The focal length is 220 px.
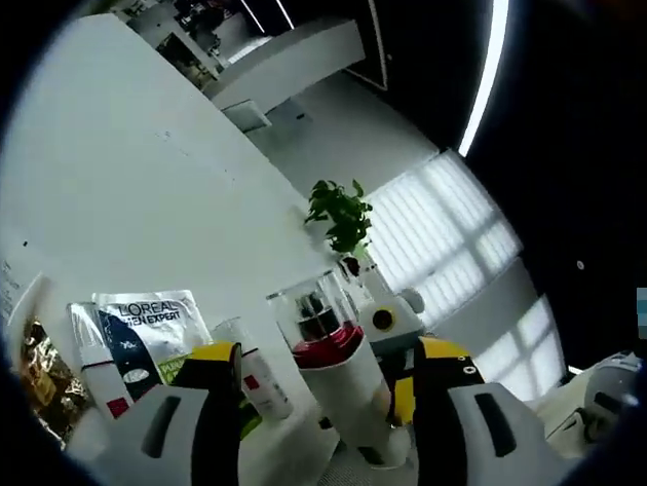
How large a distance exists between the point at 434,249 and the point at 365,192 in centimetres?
110.0

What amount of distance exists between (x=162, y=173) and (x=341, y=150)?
2.83 m

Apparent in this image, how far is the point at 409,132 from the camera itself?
2.62 m

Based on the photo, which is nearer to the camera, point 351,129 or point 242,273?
point 242,273

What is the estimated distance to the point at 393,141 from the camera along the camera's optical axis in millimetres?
2647

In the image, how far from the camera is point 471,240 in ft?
7.26

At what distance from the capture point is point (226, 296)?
25.5 cm

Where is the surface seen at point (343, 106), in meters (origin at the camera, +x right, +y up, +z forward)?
(0.303, 2.139, 2.908)

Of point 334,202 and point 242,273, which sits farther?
point 334,202

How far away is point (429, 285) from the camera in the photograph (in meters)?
2.26

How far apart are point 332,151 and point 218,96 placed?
1.71 meters

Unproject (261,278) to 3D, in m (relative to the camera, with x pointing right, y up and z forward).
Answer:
(-0.110, -0.063, 0.370)

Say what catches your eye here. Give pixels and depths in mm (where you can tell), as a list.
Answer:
- white tube (91, 357)
- slim clear-capped bottle (256, 372)
- gold foil packet (36, 377)
- broad white table (128, 182)
- potted green plant (339, 215): 956 mm

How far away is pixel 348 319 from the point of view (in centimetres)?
11.8

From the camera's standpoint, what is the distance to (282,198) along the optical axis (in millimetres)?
945

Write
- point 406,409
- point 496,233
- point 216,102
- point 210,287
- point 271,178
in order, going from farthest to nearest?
point 496,233 > point 216,102 > point 271,178 > point 210,287 > point 406,409

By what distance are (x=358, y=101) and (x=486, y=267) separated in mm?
3036

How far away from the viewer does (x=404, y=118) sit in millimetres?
2680
